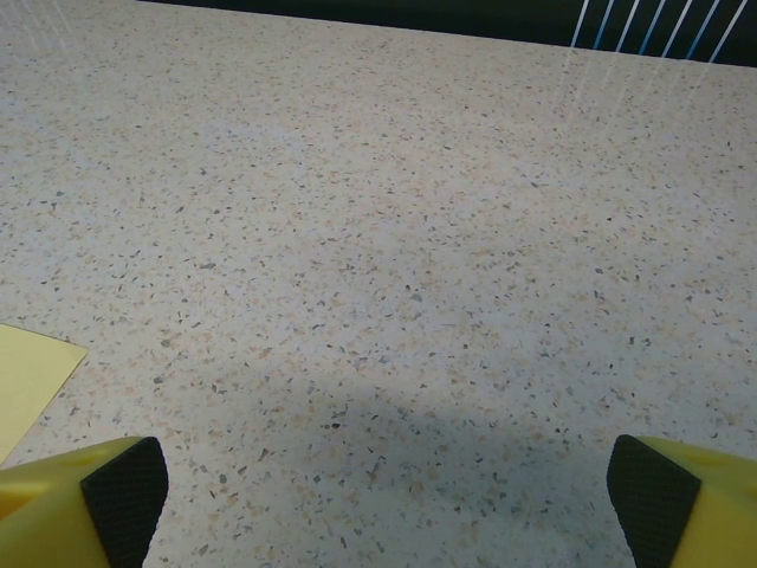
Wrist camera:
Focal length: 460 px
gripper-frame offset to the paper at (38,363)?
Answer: left 143 millimeters, down 39 millimeters and forward 87 millimeters
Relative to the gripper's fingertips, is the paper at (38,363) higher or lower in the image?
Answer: higher
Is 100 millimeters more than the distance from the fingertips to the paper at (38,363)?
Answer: no
